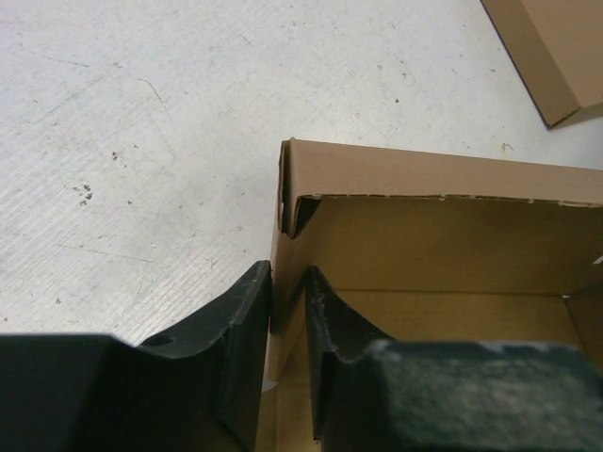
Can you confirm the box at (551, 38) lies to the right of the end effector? yes
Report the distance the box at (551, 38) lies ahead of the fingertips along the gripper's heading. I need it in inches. 7.2 in
